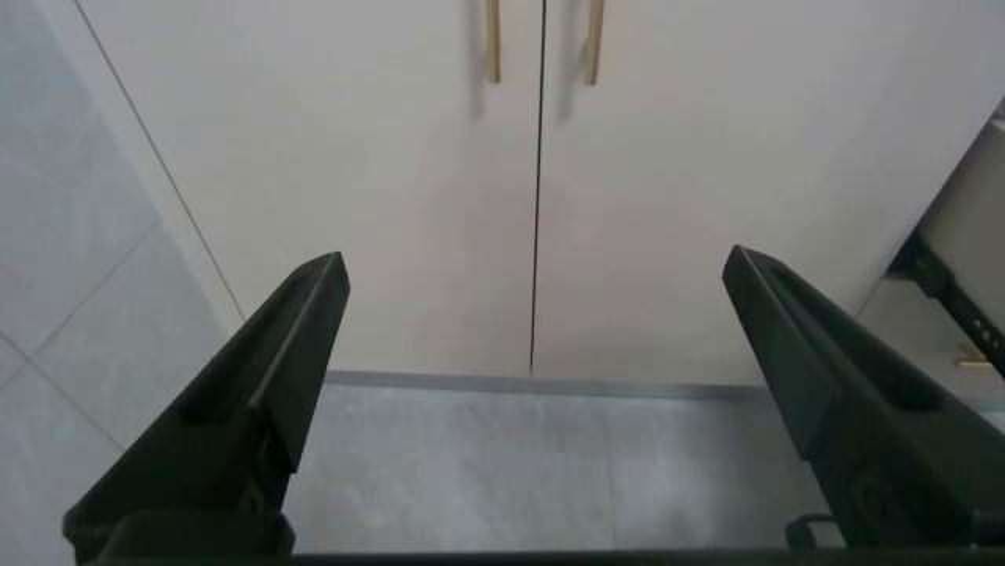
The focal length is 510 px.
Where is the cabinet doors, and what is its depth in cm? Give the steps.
Position in the image: (708, 187)
Endpoints: (542, 192), (936, 192)
Size in the image = 936 - 542 = 394 px
Real size: about 39.1 cm
Depth = focal length * real size / size in the image = 510 * 39.1 / 394 = 50.6 cm
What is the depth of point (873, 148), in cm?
47.0
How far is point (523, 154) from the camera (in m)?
0.496
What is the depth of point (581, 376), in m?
0.733
